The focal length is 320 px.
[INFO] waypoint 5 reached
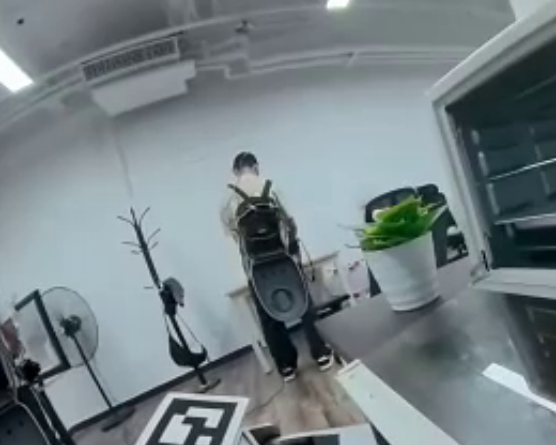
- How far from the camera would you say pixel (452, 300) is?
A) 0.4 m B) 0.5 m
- A
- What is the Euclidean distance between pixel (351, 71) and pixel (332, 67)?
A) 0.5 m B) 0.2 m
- B
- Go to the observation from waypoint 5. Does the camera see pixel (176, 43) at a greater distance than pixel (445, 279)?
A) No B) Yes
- B
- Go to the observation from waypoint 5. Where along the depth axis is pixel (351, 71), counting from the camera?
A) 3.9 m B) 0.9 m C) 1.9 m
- A
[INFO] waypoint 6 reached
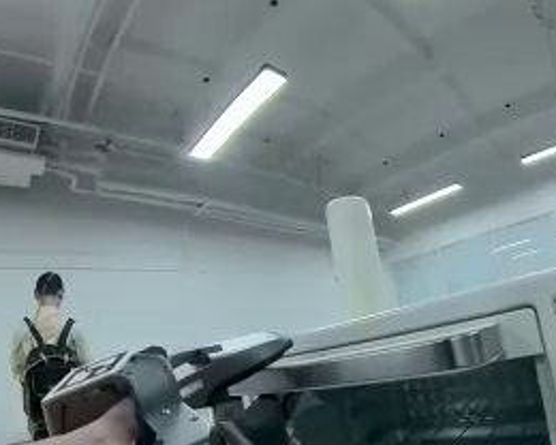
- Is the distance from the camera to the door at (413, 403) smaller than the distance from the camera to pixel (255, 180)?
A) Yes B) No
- A
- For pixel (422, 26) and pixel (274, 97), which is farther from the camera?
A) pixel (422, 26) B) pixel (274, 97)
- B
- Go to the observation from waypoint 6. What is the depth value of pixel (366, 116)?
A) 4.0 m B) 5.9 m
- A
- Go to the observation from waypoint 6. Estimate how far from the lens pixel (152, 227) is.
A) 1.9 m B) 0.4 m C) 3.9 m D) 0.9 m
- C
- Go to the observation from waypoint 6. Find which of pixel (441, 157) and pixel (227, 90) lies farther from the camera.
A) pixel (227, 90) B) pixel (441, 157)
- B
